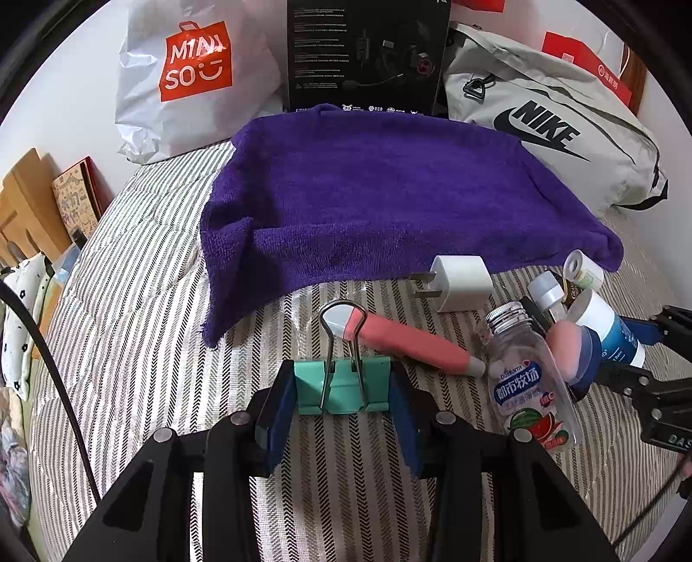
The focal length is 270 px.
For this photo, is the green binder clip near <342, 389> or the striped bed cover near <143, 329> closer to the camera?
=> That would be the green binder clip.
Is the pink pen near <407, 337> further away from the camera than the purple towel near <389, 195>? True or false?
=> False
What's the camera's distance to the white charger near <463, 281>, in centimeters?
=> Close to 13.0 centimeters.
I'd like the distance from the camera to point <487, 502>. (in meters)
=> The depth is 0.086 meters.
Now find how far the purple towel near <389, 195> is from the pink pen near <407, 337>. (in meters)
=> Just about 0.129 meters.
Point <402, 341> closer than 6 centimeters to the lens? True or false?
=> False
